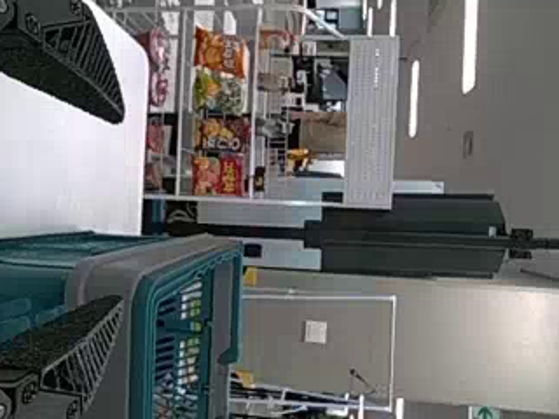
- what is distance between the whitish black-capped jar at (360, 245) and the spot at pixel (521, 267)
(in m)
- This photo doesn't show any whitish black-capped jar.
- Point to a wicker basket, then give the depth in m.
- I can't spot any wicker basket.
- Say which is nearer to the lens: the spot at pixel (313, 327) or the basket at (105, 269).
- the basket at (105, 269)
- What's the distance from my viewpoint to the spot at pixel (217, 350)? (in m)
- 0.53 metres from the camera.
